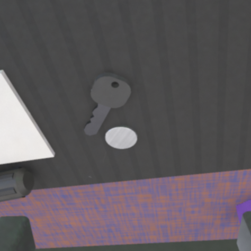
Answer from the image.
From the point at (16, 163) to the key seen at (106, 98) it is 87 millimetres.
From the point at (61, 92) to the coin seen at (120, 136) it is 44 millimetres.
From the point at (22, 90) to the point at (41, 138) it is 34 millimetres.
From the point at (222, 207) to the point at (154, 197) it is 57 millimetres.
The range from the camera to the point at (50, 29) is 140 millimetres.
